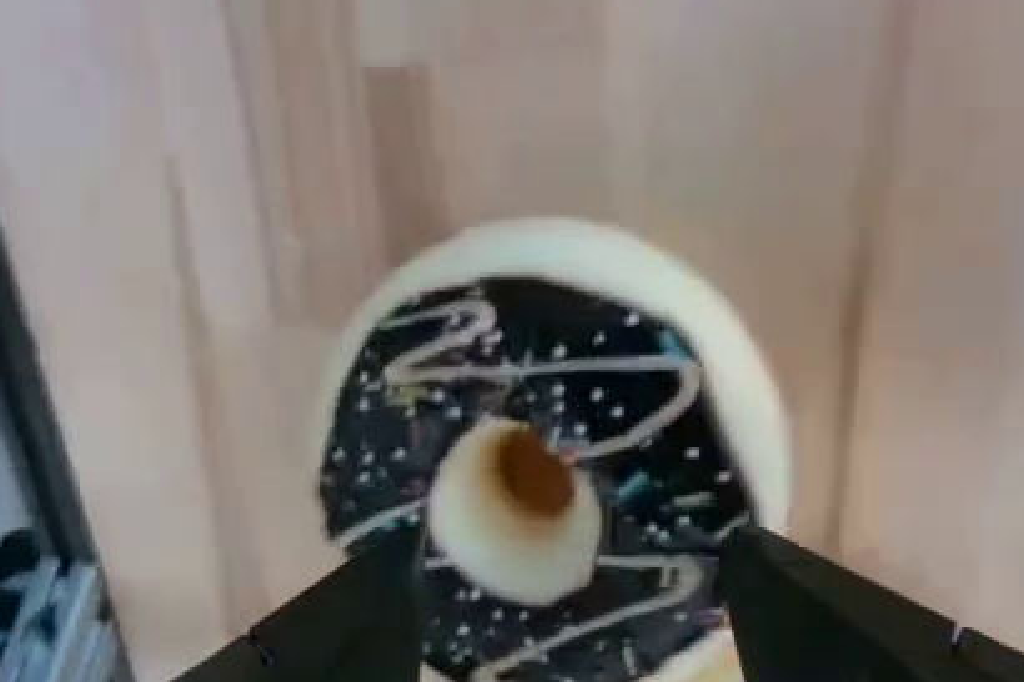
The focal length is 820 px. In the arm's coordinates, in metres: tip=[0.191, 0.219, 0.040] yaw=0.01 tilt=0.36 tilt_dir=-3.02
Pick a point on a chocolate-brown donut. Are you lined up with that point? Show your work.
Chocolate-brown donut: pixel (533, 488)
Going straight down, the gripper lands at: (605, 547)
Offset right in the picture ≈ -0.013 m
Offset up in the picture ≈ 0.005 m
Picture right, in the arm's axes = (cos(yaw), sin(yaw)) = (cos(0.01), sin(0.01)) = (1.000, 0.010)
Picture up, in the arm's axes = (-sin(yaw), cos(yaw)) = (-0.010, 1.000)
Move = offset right × picture right + offset up × picture up = -0.013 × (1.000, 0.010) + 0.005 × (-0.010, 1.000) = (-0.013, 0.005) m
New position = tip + move = (0.191, 0.219) + (-0.013, 0.005) = (0.178, 0.224) m
Distance to move = √((-0.013)² + 0.005²) = 0.014 m
Lined up (within 0.02 m)? 0.014 < 0.02, so yes
